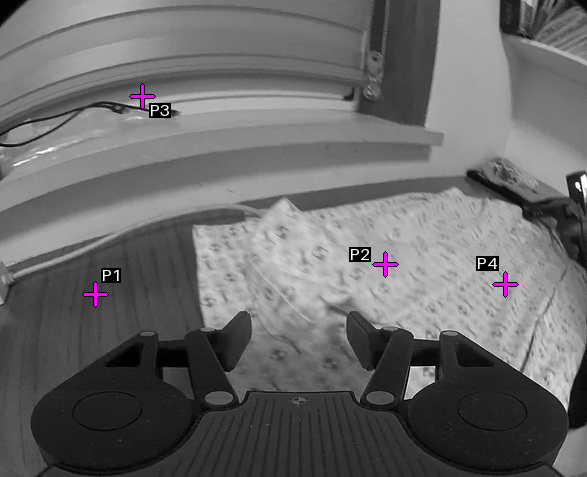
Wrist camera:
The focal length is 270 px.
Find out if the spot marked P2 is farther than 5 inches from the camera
yes

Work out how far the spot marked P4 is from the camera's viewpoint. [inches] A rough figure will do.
10 inches

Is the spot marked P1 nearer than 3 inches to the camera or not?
no

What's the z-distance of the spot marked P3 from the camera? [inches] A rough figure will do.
11 inches

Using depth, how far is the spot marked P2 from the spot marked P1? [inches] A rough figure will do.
11 inches

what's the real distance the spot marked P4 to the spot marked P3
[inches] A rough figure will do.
20 inches

